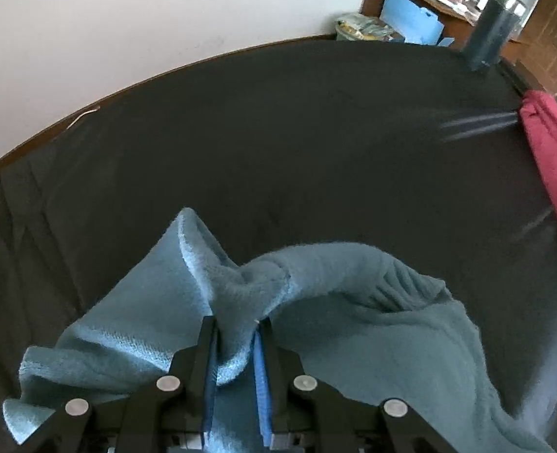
Is point 382,128 less than 10 centimetres away from where the picture was taken? Answer yes or no. -> no
what is distance of point 427,179 to the camera
(in cm) Roughly is fine. -> 23 centimetres
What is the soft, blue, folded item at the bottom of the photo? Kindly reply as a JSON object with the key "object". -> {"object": "a piece of fluffy cloth, resembling a towel"}
Range to the fluffy light-blue garment at 363,320 in cm? Roughly is fine. -> 16 centimetres
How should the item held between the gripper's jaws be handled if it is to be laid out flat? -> It should be gripped gently near an edge or corner, lifted so that the folds fall open, and then lowered slowly while being drawn smooth, taking care not to snag the fabric.
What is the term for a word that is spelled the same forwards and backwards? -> Such a word is called a palindrome.
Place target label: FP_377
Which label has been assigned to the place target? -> FP_377
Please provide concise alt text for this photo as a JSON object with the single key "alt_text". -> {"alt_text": "A two-jawed gripper pinching a soft blue cloth over a black-covered surface, with a pink-red fabric at the right edge."}
How far away from the viewer does the black-covered table at 289,135 sit in cm? Roughly is fine. -> 23 centimetres
